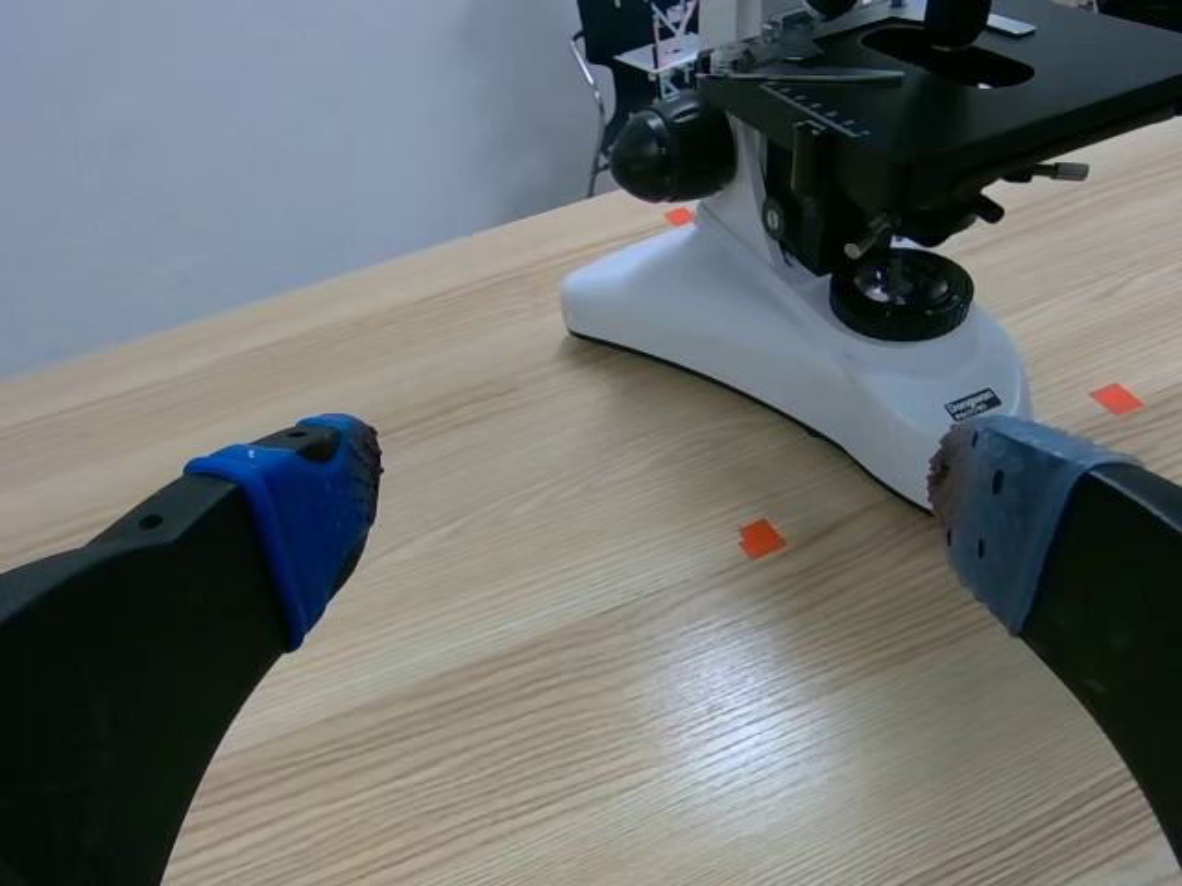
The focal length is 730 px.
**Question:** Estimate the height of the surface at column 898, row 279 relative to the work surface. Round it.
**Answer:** Roughly 9 centimeters

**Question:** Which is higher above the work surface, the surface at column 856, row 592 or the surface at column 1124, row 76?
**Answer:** The surface at column 1124, row 76

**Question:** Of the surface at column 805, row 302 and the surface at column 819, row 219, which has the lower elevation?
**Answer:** The surface at column 805, row 302

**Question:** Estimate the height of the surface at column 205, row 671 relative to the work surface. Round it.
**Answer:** Roughly 22 centimeters

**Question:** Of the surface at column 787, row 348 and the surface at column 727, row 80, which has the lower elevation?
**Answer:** The surface at column 787, row 348

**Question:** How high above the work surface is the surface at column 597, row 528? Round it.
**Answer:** Roughly 0 centimeters

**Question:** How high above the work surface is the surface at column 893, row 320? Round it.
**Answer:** Roughly 8 centimeters

